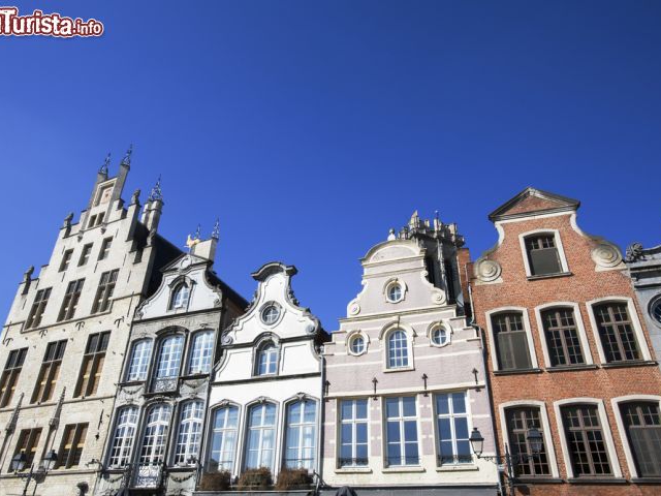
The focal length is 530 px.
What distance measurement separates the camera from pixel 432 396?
17.0 meters

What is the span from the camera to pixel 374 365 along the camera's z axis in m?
18.3

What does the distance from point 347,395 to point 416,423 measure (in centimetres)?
253

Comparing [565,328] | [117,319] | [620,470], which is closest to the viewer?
[620,470]

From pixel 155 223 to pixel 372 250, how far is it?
14717 millimetres

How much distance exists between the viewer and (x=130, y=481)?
64.2 ft

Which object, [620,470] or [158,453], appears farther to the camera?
[158,453]

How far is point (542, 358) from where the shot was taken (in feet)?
54.2

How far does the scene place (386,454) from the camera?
16662mm

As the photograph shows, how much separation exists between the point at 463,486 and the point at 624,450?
4.46 m

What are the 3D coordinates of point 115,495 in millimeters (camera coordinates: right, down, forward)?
(-7644, 8782, 18538)

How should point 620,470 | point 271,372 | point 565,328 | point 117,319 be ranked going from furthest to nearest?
point 117,319, point 271,372, point 565,328, point 620,470

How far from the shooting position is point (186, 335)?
22288 mm

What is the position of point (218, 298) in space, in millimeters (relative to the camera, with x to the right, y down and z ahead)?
(-4862, 2177, 22736)

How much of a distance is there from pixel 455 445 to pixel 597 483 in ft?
12.5

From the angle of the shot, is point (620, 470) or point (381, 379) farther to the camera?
point (381, 379)

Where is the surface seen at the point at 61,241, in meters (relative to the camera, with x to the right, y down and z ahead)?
(-15.59, -0.38, 30.21)

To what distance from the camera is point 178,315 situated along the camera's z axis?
23.0 m

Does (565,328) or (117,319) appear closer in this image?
(565,328)

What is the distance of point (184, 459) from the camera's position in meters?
19.3

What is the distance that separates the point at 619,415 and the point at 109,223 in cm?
2537

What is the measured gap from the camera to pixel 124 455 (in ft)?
67.1

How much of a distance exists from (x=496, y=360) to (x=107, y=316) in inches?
704
